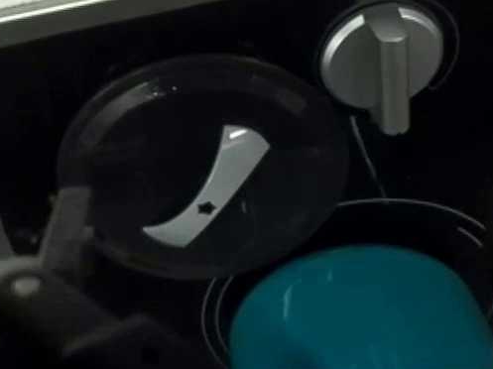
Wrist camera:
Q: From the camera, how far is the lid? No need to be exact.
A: 0.27 metres
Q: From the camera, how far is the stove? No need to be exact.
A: 0.28 metres
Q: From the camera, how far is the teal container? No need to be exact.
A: 0.28 metres
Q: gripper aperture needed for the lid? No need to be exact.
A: 0.11 metres
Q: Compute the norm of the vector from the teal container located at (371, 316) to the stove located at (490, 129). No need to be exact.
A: 0.08 metres
